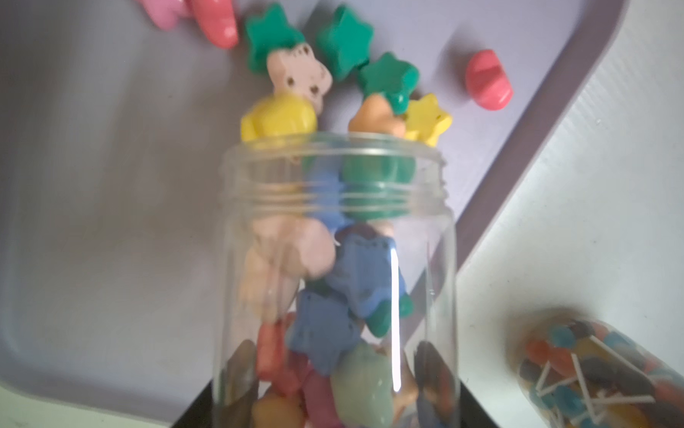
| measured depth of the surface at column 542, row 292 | 17.5cm |
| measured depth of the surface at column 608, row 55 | 12.6cm |
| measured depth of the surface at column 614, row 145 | 14.3cm |
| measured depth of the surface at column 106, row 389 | 16.2cm |
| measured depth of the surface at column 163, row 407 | 17.3cm |
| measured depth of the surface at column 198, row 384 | 16.8cm |
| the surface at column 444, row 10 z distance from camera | 10.8cm |
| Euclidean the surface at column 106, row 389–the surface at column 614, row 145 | 33.2cm |
